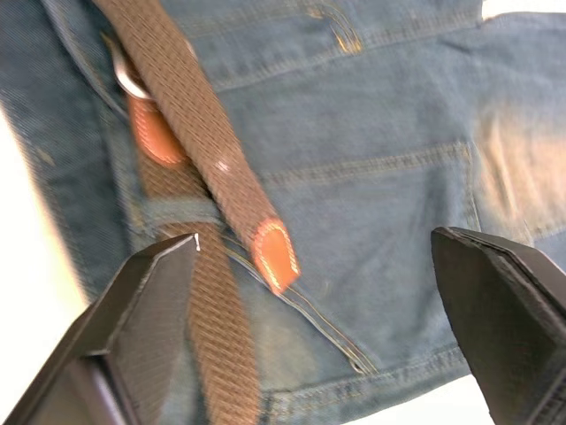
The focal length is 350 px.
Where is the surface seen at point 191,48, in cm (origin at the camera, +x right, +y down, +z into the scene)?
(-5.0, -8.8, 19.0)

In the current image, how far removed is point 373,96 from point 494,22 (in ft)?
0.499

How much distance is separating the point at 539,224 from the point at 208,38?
296 mm

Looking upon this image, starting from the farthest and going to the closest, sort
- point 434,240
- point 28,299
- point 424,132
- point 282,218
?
point 424,132 > point 282,218 > point 28,299 > point 434,240

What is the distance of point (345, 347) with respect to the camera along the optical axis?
0.217 meters

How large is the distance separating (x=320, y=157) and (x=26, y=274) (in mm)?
168

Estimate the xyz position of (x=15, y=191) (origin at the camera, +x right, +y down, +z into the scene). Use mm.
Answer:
(-126, -9, 164)

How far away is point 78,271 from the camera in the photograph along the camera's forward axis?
0.168 m

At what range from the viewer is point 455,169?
259 mm

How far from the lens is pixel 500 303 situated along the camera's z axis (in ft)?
0.227

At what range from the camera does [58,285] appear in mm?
165

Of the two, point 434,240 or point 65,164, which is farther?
point 65,164

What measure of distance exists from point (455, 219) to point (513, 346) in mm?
207

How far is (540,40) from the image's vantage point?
32.2 cm

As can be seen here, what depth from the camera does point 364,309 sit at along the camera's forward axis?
22.3 centimetres

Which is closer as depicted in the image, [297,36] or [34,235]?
[34,235]

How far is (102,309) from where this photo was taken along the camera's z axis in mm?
64

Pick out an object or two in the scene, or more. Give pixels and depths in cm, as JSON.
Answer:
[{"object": "buckle", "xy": [128, 81], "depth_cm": 16.9}]
